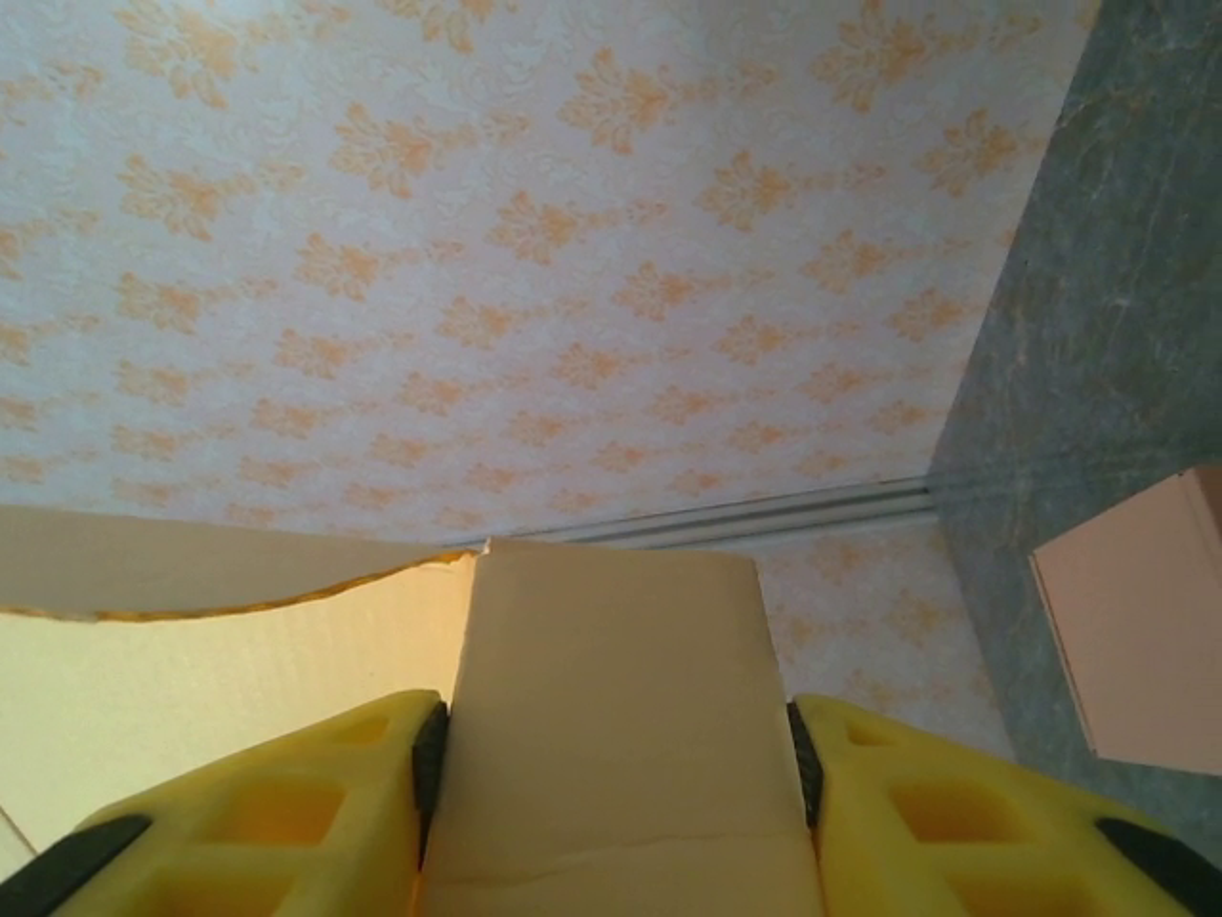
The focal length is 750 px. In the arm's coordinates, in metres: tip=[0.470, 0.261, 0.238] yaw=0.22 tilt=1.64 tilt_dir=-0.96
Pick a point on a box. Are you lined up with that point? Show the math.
Box: at (1131, 581)
Spot straight below the gripper: (765, 722)
Error right in the image ≈ 0.204 m
Error up in the image ≈ -0.123 m (measured parallel to the ground, though from here the point appears above the landing spot)
Image right, in the arm's axes = (cos(yaw), sin(yaw)) = (cos(0.22), sin(0.22)) = (0.976, 0.218)
Image up, in the arm's axes = (-sin(yaw), cos(yaw)) = (-0.218, 0.976)
Move = error right × image right + error up × image up = 0.204 × (0.976, 0.218) + (-0.123) × (-0.218, 0.976) = (0.226, -0.076) m
New position = tip + move = (0.470, 0.261) + (0.226, -0.076) = (0.696, 0.185) m
Length of the move = √(0.226² + (-0.076)²) = 0.238 m
Lined up (within 0.02 m)? 0.238 ≥ 0.02, so no
